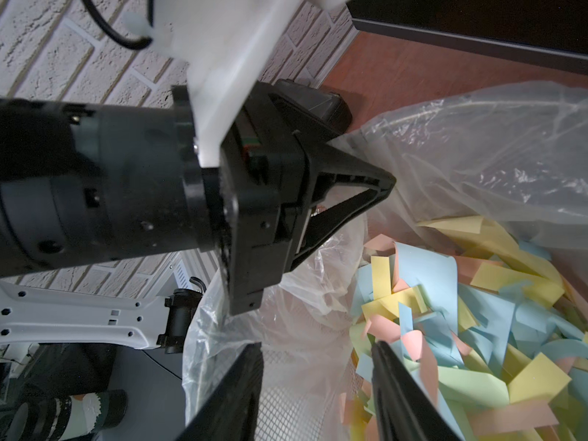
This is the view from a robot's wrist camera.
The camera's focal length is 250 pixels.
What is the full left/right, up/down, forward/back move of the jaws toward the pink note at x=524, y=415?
Right by 12.5 centimeters, down by 8.0 centimeters, forward by 2.3 centimeters.
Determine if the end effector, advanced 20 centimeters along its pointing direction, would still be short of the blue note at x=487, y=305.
No.
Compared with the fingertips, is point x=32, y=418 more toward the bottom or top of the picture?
Bottom.
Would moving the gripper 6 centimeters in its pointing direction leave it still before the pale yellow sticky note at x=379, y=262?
Yes.
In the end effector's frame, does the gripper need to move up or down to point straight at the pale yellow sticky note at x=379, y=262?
Down.
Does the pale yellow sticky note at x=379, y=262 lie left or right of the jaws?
Right.
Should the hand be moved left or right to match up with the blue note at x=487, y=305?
Right.
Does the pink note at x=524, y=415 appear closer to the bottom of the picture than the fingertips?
Yes.
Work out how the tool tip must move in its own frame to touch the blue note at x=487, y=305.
Right by 12.2 centimeters, down by 4.6 centimeters, forward by 7.2 centimeters.
